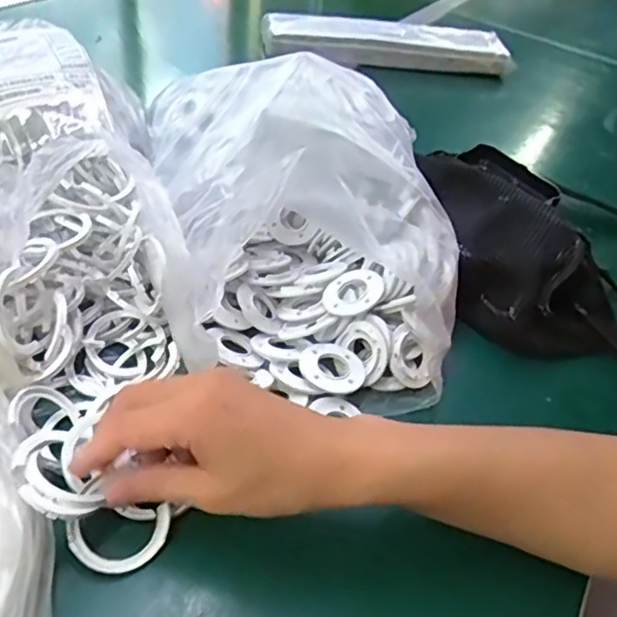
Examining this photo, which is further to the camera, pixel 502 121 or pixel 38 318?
pixel 502 121

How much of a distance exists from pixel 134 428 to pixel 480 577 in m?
0.200

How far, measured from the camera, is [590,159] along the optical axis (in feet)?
2.823

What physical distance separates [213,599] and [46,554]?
0.279 ft

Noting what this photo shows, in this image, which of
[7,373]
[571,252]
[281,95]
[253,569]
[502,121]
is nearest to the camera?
[253,569]

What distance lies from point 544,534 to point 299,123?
0.301m

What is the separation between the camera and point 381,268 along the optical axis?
443mm

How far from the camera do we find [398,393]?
428 millimetres

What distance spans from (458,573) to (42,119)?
37.9cm

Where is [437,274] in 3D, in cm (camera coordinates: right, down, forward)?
(9.1, -2.4, 43.7)

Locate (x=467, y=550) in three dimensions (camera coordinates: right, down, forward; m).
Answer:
(0.086, 0.132, 0.335)

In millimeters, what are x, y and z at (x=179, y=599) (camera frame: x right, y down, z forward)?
(-65, 147, 311)

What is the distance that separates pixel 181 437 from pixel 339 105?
0.303 m

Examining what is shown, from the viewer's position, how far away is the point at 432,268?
43.7 centimetres

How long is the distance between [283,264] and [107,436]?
0.683ft

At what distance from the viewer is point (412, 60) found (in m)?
0.979

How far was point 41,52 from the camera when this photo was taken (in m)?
0.433

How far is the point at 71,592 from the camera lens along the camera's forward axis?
303 mm

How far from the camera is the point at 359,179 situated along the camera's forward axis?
46.6cm

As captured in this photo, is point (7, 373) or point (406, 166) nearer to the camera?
point (7, 373)

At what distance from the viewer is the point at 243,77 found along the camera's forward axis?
1.752 ft

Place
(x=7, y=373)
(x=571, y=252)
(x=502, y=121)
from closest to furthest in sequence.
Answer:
(x=7, y=373)
(x=571, y=252)
(x=502, y=121)

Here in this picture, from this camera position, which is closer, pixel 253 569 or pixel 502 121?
pixel 253 569
